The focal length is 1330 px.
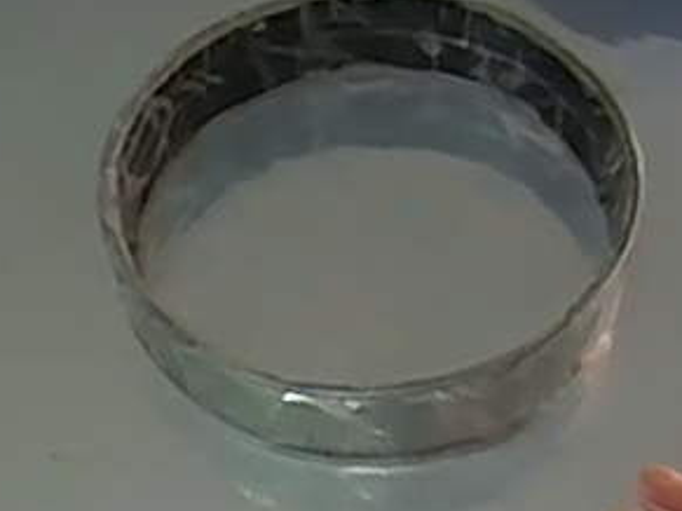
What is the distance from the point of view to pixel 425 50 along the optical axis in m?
0.544

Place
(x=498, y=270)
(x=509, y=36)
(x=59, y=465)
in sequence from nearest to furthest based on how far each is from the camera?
(x=59, y=465), (x=509, y=36), (x=498, y=270)

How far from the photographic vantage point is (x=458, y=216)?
0.577m

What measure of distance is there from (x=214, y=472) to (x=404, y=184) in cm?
17.1

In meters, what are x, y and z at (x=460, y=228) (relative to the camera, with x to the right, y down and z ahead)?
(0.052, -0.012, 0.575)

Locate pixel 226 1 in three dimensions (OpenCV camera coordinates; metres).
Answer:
(-0.074, -0.164, 0.869)

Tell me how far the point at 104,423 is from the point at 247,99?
6.15 inches

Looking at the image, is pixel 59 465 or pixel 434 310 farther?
pixel 434 310

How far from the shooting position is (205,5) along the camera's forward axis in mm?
878

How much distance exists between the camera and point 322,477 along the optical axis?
0.460m

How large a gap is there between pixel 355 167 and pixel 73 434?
0.588 feet

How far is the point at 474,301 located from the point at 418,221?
0.137 ft

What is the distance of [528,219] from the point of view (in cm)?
57.9

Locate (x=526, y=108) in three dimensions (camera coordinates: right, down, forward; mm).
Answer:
(75, -59, 535)

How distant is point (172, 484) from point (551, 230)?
0.213 m

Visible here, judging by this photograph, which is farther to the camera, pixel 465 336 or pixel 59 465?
pixel 465 336

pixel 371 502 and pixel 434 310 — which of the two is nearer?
pixel 371 502

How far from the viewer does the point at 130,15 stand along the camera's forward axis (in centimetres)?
90.3

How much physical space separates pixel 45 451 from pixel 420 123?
0.743 feet

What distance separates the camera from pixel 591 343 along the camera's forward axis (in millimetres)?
454

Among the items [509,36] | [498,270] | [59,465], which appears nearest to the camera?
[59,465]

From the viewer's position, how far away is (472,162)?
589mm

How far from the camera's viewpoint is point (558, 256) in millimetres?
573
